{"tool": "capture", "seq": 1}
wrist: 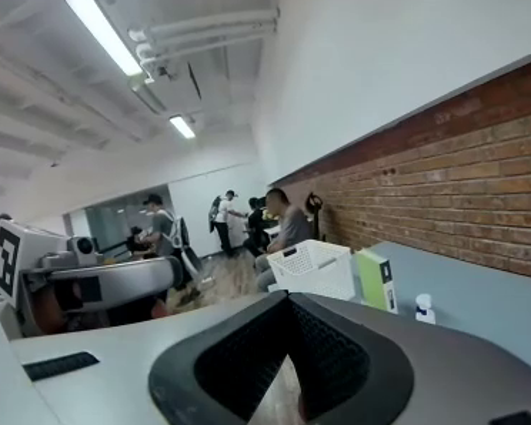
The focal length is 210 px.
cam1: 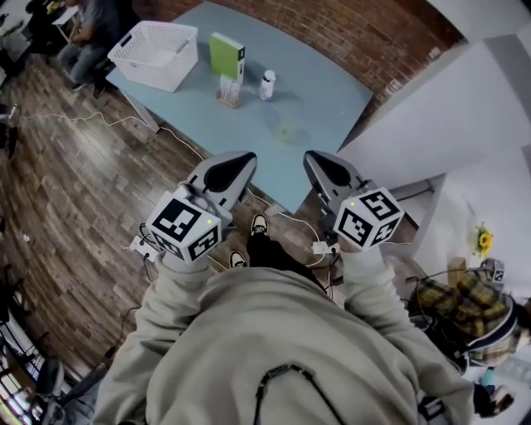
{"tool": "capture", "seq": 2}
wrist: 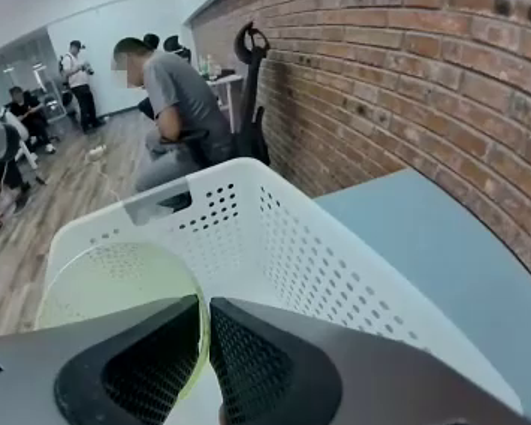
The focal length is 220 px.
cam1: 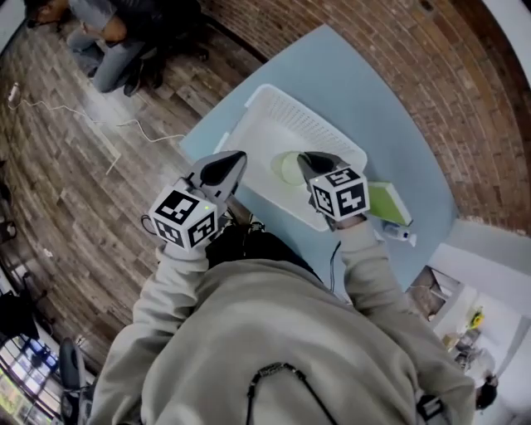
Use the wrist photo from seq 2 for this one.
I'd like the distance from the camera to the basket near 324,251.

0.22 metres

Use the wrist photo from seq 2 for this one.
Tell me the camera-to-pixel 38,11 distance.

1.57 metres

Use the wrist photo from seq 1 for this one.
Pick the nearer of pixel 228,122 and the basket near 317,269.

The basket near 317,269

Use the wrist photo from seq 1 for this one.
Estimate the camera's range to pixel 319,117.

1.43 metres

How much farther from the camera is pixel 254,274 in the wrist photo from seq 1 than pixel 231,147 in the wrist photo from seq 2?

2.47 metres

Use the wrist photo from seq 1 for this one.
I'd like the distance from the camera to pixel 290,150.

2.41 metres

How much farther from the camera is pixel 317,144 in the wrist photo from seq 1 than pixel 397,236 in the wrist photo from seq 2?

1.15 metres

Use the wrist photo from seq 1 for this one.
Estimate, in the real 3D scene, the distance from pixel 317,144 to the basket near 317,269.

1.16 metres

